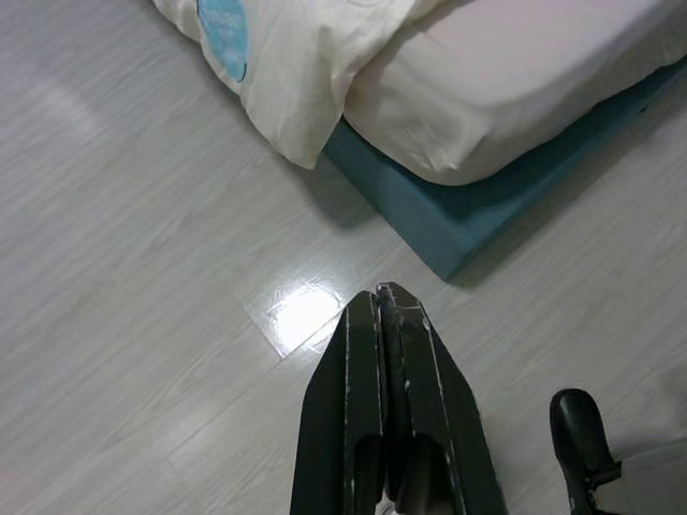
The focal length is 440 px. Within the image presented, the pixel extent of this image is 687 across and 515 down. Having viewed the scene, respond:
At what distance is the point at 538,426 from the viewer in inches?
25.32

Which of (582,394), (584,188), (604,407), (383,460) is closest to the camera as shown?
(383,460)

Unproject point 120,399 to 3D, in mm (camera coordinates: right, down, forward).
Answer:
(-370, 234, 704)

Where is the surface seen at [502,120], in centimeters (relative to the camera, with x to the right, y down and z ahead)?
(13.6, -12.0, 38.1)

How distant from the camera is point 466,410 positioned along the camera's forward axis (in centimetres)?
6.9

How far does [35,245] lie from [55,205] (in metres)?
0.08

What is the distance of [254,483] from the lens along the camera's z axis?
651 mm

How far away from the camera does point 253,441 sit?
67.0 cm

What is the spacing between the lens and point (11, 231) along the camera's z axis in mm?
835

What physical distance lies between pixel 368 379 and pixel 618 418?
0.72m

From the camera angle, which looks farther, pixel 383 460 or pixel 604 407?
pixel 604 407

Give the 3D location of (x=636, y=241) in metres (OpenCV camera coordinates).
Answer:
(0.498, -0.025, 0.746)

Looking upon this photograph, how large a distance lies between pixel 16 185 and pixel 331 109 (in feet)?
2.51

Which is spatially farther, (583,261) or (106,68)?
(106,68)

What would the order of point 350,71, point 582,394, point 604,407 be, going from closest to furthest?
point 350,71
point 582,394
point 604,407

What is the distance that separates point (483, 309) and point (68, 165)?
84.1 cm

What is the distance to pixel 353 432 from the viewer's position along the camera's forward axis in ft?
0.22

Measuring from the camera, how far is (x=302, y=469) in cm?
6.3

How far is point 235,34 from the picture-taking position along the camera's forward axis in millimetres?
475

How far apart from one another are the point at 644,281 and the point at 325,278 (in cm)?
52.6

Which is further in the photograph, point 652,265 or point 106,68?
point 106,68

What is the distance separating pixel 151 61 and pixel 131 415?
0.72 metres

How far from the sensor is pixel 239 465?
2.168 feet
